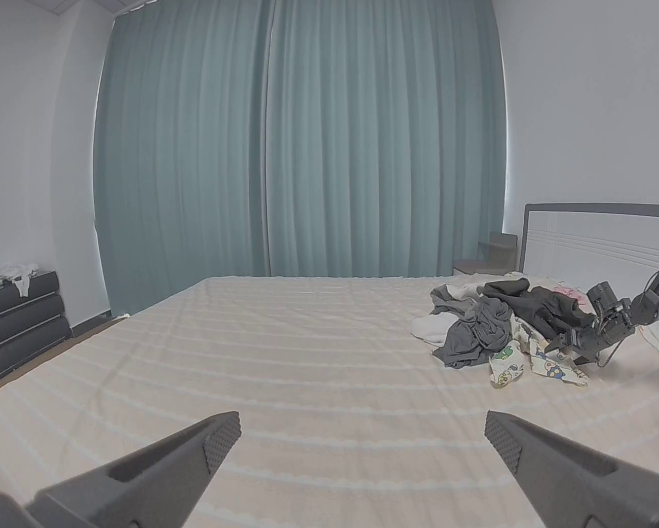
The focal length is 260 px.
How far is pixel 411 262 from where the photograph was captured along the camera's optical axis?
69.19 inches

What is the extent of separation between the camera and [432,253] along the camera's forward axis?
5.681ft

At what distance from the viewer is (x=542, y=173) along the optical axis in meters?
1.163

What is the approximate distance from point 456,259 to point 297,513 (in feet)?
6.087

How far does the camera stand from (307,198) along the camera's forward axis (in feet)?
5.707

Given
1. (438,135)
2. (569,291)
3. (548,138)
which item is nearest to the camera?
(569,291)

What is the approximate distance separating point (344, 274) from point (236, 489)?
1566mm

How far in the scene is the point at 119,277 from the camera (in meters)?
2.031

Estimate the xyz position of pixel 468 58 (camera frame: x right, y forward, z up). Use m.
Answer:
(0.948, 1.455, 1.513)

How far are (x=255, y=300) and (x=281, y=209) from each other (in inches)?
32.33

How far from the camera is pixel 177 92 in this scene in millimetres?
1689

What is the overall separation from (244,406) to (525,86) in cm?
211.6

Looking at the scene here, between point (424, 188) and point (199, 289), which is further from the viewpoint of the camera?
point (424, 188)

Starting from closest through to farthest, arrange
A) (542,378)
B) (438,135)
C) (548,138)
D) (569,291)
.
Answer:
(542,378), (569,291), (548,138), (438,135)

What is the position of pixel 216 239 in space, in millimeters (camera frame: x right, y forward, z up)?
(-826, 1856, 182)

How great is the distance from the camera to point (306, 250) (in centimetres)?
180.3

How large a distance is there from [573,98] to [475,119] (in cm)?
76.6

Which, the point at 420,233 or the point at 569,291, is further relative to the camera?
the point at 420,233

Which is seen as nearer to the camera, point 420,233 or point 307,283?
point 307,283

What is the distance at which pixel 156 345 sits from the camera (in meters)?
0.717

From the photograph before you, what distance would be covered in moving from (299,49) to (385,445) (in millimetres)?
2180

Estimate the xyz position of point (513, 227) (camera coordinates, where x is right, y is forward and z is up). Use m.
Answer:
(1.229, 1.507, 0.268)

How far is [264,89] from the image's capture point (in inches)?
64.21
